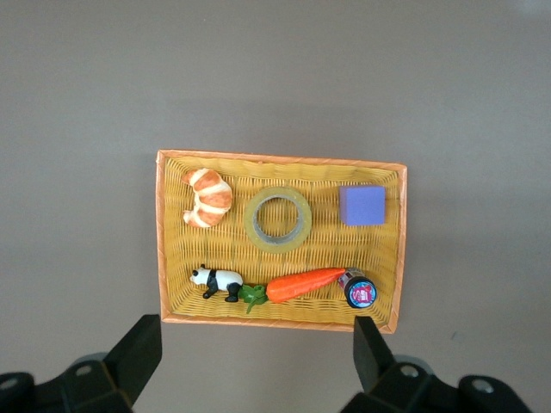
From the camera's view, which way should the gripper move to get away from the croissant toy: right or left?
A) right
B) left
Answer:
A
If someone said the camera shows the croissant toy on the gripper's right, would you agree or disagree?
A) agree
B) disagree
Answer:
B
